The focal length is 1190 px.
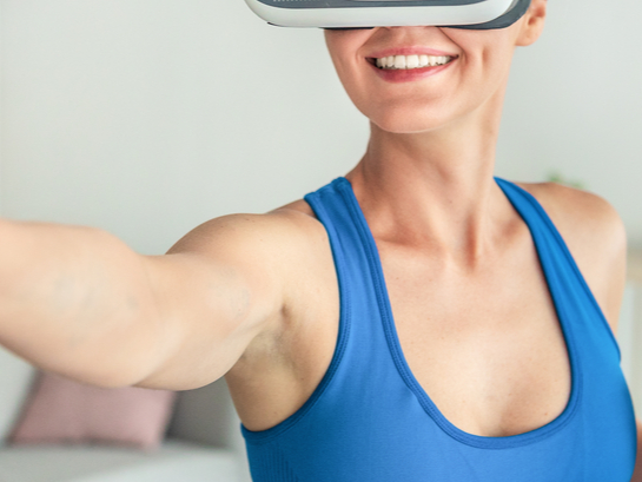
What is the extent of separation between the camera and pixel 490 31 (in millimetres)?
847

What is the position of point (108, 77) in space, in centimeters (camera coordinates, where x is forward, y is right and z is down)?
(415, -73, -56)

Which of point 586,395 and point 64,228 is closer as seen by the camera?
point 64,228

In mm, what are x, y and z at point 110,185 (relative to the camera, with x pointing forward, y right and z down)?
(4203, -733, -193)

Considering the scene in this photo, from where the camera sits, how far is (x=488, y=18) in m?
0.65

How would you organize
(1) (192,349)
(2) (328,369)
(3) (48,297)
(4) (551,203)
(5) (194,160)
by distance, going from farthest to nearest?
1. (5) (194,160)
2. (4) (551,203)
3. (2) (328,369)
4. (1) (192,349)
5. (3) (48,297)

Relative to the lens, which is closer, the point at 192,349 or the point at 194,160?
the point at 192,349

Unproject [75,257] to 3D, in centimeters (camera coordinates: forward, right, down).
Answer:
(61, -12, 1)

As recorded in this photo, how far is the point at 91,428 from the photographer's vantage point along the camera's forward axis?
335 centimetres

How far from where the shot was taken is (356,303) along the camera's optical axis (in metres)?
0.89

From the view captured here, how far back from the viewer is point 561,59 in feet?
12.2

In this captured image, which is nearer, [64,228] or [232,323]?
[64,228]

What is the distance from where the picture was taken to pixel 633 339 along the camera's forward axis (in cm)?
329

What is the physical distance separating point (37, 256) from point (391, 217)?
0.46 metres

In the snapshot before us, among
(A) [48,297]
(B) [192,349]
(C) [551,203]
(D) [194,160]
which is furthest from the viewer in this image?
(D) [194,160]

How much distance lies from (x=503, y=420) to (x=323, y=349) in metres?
0.17

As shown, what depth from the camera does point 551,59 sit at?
371cm

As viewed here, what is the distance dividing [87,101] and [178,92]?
1.18ft

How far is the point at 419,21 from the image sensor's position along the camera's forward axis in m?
0.66

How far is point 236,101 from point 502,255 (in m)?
3.03

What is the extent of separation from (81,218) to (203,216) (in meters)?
0.49

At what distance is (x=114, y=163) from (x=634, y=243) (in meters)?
1.79

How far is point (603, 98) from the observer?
3676 millimetres
